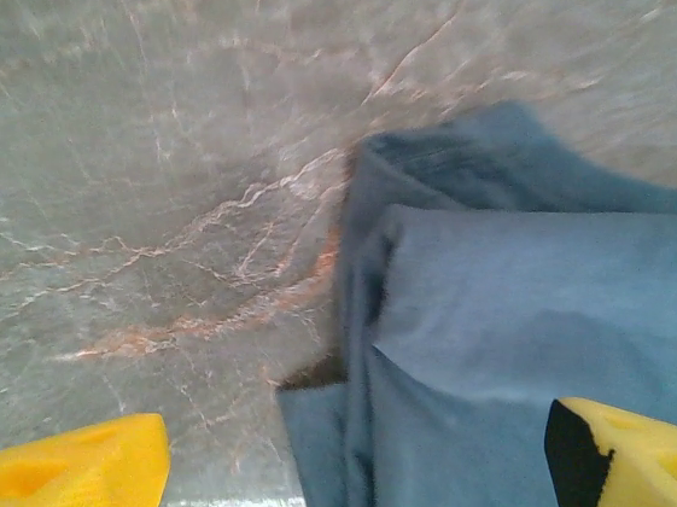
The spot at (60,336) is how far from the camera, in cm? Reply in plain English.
Relative to the camera, the spot at (60,336) sits at a depth of 16.1 centimeters.
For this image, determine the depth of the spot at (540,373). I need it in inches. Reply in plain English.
The spot at (540,373) has a depth from the camera of 6.6 inches.
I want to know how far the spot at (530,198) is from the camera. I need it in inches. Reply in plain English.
Looking through the camera, the spot at (530,198) is about 7.5 inches away.
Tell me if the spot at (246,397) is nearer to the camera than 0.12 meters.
nope
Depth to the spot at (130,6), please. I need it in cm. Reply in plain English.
The spot at (130,6) is at a depth of 15.2 centimeters.
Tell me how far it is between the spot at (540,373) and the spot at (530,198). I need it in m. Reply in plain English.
Measured point to point, the spot at (540,373) and the spot at (530,198) are 0.070 meters apart.
